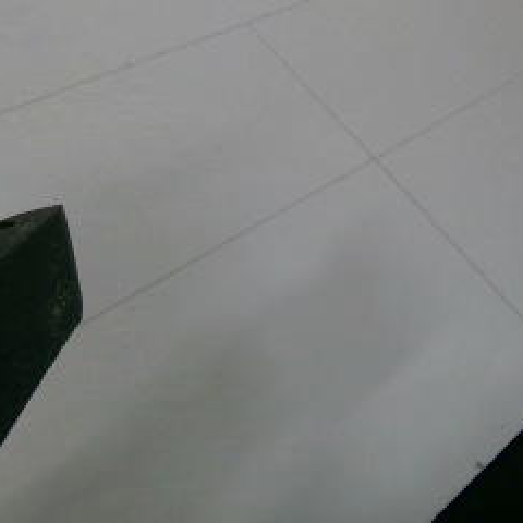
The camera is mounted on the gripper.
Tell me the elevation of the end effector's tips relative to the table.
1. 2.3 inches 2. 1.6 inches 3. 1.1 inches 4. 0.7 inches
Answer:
1.
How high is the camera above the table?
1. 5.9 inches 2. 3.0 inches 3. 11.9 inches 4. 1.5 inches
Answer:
1.
